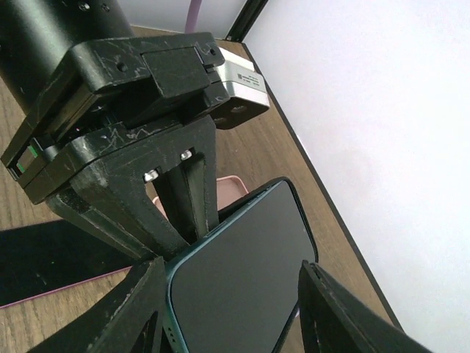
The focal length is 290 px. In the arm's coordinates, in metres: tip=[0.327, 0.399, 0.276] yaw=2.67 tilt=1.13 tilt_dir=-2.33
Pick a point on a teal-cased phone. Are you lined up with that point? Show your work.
Teal-cased phone: at (236, 271)
Going straight down, the gripper lands at: (204, 295)
Offset right in the image ≈ 0.020 m
Offset up in the image ≈ 0.016 m
Image right, in the arm's axes = (cos(yaw), sin(yaw)) = (cos(2.67), sin(2.67)) = (-0.891, 0.454)
Image up, in the arm's axes = (-sin(yaw), cos(yaw)) = (-0.454, -0.891)
Move = offset right · image right + offset up · image up = 0.020 · (-0.891, 0.454) + 0.016 · (-0.454, -0.891) = (-0.025, -0.005) m
Target = tip + move = (0.327, 0.399) + (-0.025, -0.005) = (0.302, 0.394) m
Distance to move = √((-0.025)² + (-0.005)²) = 0.025 m
Lined up (within 0.02 m)? 0.025 ≥ 0.02, so no
